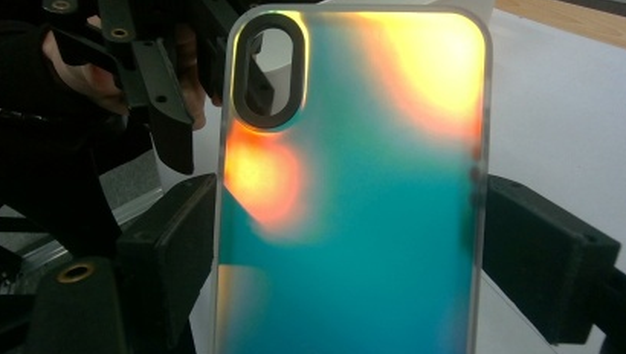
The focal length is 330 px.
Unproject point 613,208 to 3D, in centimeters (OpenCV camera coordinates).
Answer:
(21.9, 2.3, 24.1)

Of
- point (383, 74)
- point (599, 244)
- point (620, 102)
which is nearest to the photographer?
point (599, 244)

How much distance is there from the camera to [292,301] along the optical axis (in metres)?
0.079

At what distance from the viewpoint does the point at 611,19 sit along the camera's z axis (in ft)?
1.351

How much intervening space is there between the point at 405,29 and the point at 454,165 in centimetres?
3.5

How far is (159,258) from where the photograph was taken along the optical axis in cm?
5.7

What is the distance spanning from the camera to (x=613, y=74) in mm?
331

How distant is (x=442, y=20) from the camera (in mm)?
79

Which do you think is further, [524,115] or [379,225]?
[524,115]

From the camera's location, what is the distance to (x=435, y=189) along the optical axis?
0.257ft

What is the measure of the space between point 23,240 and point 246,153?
2.182 metres

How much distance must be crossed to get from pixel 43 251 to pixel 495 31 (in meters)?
2.027

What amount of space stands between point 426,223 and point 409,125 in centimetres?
2.4

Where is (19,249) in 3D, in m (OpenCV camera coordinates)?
(-1.463, 0.361, 1.640)

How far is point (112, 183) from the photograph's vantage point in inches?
73.86

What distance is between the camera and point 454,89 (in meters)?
0.079

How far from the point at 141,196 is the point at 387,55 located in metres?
1.924

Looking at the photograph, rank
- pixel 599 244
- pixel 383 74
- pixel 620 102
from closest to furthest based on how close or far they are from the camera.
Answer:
pixel 599 244, pixel 383 74, pixel 620 102

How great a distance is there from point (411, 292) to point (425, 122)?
0.041 meters

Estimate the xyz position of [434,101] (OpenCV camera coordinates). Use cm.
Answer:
(2.9, -1.8, 7.9)

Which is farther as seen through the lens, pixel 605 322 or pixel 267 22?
pixel 267 22

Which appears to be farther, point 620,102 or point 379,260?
point 620,102

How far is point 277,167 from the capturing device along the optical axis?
8.1cm
